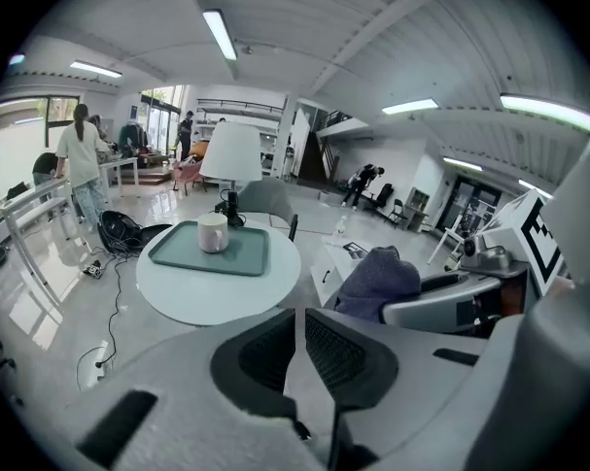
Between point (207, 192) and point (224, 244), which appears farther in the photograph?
point (207, 192)

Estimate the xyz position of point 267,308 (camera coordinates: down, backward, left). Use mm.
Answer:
(154, -290, 58)

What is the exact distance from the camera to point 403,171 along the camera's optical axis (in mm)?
3637

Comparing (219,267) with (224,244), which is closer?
(219,267)

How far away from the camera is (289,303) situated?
1071mm

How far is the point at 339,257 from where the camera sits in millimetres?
969

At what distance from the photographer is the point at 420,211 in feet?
11.974

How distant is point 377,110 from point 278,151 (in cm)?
273.5

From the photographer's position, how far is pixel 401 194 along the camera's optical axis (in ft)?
12.398

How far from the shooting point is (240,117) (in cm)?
291.8

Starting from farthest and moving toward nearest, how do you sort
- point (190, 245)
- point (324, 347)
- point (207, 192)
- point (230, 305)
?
point (207, 192), point (190, 245), point (230, 305), point (324, 347)

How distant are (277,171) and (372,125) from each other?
325.7 cm

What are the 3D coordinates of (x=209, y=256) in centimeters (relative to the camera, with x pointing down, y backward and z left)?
(5.8, -37.1, 23.5)

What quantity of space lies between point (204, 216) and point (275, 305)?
306 mm

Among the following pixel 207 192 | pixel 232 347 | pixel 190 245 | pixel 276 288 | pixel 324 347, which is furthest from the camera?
pixel 207 192

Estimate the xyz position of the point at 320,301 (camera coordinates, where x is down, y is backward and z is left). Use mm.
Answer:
(544, -1135, -206)

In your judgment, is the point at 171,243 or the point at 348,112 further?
the point at 348,112

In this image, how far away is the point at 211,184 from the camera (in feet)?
10.483

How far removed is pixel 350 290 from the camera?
0.128m

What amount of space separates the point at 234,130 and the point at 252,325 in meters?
0.475

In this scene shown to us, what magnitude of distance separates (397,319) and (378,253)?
0.057 meters

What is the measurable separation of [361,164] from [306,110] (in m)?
2.835

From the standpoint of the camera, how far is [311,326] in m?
0.096
